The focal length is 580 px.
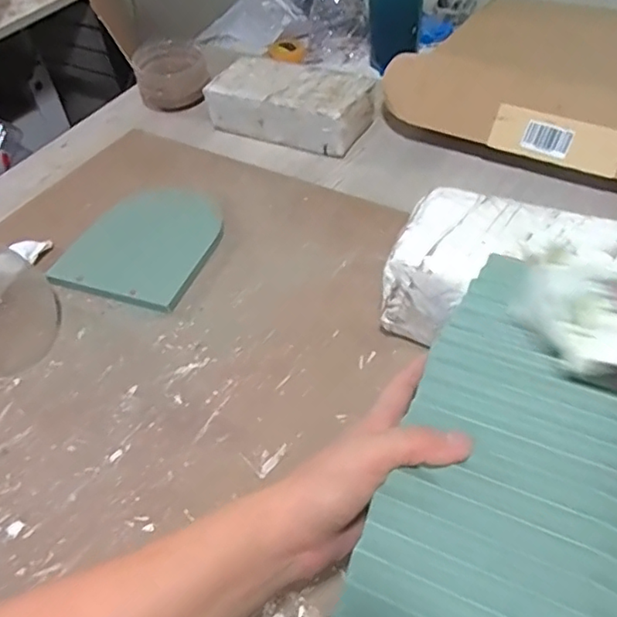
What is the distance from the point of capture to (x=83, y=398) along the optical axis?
504 millimetres

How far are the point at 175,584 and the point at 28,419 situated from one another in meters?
0.288

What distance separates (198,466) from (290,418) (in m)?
0.082

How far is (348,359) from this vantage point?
50.7cm

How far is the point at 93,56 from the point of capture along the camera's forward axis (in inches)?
56.79

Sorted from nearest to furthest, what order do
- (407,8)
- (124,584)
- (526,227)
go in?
(124,584) → (526,227) → (407,8)

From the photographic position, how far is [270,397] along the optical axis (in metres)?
0.489

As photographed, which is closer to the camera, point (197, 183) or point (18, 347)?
point (18, 347)

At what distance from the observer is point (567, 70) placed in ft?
2.125

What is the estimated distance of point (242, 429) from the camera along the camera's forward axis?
1.550 ft

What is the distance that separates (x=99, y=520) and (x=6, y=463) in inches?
4.03

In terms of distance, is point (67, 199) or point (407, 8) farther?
point (407, 8)

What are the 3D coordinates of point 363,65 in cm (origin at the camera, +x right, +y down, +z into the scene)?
(8.6, -38.4, 90.9)

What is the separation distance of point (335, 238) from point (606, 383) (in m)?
0.343

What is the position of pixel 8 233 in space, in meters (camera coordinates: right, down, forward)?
(-0.346, -0.087, 0.663)

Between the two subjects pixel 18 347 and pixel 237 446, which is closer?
pixel 237 446

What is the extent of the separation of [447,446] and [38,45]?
1.733 m

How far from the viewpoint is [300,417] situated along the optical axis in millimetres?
477

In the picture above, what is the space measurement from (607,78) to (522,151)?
0.118 meters

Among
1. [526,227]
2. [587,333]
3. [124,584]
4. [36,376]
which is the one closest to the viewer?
[124,584]

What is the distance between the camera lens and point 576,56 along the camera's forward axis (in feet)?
2.146

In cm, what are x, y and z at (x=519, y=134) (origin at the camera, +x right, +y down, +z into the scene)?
(23.6, -19.5, 64.4)

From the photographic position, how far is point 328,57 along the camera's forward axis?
0.948m
